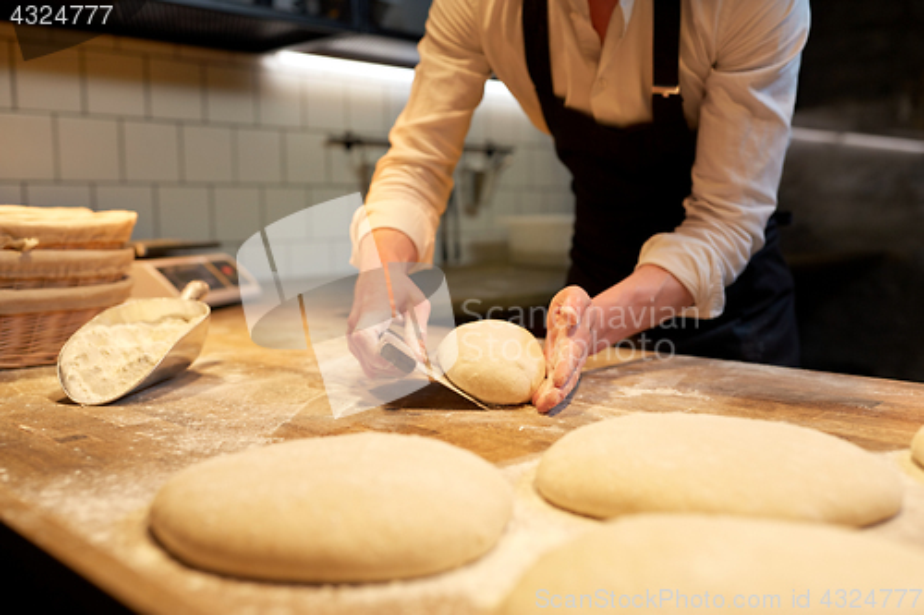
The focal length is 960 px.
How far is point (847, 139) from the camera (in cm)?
273.8
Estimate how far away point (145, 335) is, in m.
1.48
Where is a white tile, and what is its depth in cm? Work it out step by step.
Location: (48, 82)
Edges: (17, 82), (78, 82)
Span in pixels = 78 - 17 = 61 px
Physical span ≈ 14.0 cm
Depth = focal length * physical span / span in pixels = 960 * 14.0 / 61 = 220.3 cm
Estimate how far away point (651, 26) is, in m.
1.56
